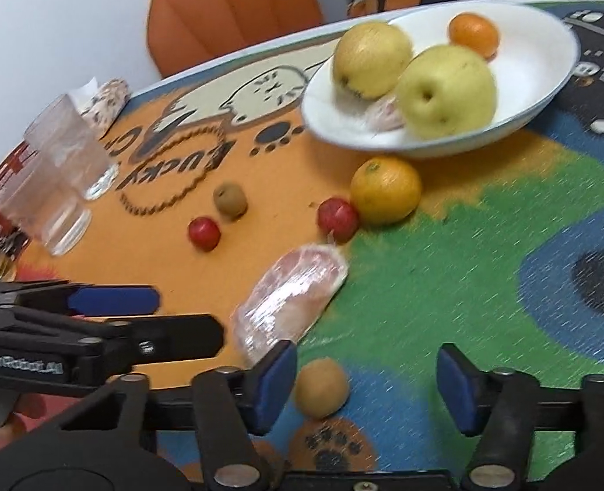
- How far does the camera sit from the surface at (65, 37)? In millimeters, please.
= 868
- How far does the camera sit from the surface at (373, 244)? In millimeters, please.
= 252
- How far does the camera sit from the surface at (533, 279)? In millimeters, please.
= 189
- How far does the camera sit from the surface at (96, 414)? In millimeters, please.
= 80
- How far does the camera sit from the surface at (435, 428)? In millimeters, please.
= 170
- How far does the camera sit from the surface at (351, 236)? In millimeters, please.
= 260
